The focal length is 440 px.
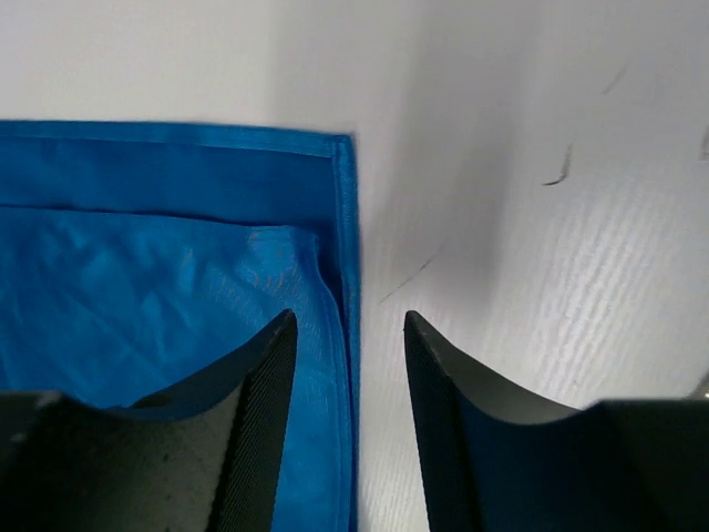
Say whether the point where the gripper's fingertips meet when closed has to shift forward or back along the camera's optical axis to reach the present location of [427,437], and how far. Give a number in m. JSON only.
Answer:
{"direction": "back", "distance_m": 0.044}

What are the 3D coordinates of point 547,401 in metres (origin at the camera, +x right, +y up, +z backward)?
(0.034, -0.024, -0.077)

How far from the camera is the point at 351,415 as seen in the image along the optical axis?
20.8 cm

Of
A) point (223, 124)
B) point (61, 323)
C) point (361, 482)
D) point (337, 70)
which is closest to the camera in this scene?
point (337, 70)

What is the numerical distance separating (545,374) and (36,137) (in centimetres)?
27.0

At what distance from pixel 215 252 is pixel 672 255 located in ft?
0.602

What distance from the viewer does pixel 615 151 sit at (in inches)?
5.54

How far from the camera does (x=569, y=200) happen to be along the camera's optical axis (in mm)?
150

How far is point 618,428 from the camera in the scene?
1.35 inches

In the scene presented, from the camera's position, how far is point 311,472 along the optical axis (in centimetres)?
22.7

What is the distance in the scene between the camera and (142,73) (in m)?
0.191

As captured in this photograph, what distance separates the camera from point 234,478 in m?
0.075

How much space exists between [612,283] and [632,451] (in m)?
0.139

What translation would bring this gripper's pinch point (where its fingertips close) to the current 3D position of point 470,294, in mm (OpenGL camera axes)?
(48, 7, -22)

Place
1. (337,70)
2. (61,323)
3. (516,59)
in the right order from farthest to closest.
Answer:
(61,323)
(337,70)
(516,59)

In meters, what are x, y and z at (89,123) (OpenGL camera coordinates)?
(-0.130, 0.069, -0.209)

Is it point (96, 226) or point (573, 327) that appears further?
point (96, 226)

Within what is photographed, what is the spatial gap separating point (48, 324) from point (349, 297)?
19.6 centimetres

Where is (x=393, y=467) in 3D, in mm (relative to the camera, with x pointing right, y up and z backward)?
(18, -98, -209)

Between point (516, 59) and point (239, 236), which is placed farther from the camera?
point (239, 236)

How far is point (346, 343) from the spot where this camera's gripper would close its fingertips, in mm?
52

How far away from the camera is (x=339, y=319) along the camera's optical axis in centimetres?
19.4

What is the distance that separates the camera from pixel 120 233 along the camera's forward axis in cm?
22.0

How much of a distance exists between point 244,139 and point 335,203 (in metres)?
0.049

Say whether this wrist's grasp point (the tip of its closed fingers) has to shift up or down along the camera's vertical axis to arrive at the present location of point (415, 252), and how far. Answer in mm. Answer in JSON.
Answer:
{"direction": "up", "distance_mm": 23}

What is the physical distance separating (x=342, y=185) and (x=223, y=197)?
0.059 metres
